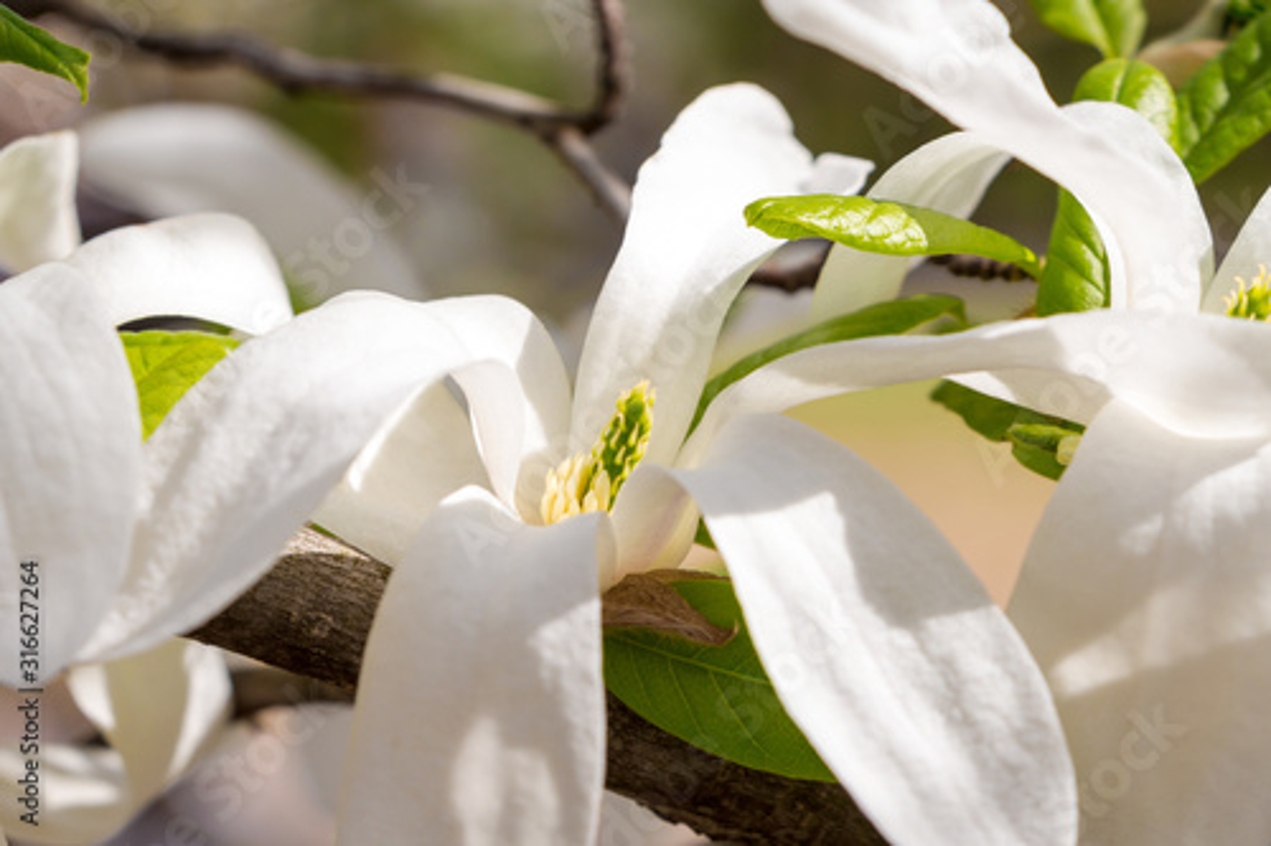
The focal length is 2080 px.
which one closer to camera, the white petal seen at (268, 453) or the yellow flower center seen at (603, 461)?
The white petal
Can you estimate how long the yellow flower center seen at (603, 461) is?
22 mm
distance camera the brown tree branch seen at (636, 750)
268 mm
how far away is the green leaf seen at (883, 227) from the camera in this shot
263 mm
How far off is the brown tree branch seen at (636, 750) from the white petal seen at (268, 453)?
69 mm
